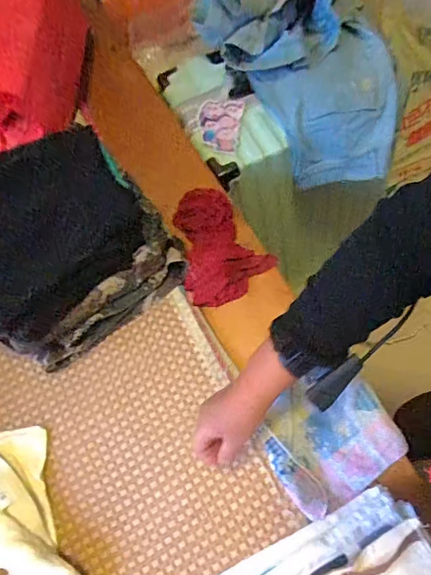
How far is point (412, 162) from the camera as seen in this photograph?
1279mm

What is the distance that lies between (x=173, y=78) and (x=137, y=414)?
0.66m

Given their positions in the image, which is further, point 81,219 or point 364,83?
point 364,83

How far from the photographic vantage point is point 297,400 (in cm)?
55.6

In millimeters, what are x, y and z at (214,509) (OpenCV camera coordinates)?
(-2, 292, 518)

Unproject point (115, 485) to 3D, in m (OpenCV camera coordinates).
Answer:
(-0.133, 0.274, 0.568)

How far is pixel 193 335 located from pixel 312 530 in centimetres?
31.5

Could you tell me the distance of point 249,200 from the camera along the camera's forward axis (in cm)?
85.7

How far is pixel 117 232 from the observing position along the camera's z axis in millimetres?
644

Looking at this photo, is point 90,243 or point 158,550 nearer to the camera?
point 158,550

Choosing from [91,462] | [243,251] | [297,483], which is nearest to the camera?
[297,483]

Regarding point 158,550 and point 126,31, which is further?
point 126,31

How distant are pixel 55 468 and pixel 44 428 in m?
0.06

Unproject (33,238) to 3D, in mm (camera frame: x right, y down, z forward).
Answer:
(-231, -52, 635)

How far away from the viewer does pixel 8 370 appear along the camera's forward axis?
0.68 m

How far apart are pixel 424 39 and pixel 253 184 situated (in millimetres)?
643

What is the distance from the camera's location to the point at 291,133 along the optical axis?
0.82 metres

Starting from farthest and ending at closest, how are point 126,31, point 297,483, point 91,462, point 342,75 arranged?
point 126,31 → point 342,75 → point 91,462 → point 297,483

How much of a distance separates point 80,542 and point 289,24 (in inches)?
35.07

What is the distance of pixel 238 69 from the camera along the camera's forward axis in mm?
844

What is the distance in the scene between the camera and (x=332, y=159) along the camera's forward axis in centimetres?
82.6

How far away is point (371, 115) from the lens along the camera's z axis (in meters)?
0.81

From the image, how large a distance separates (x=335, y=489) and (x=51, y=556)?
36.3 cm
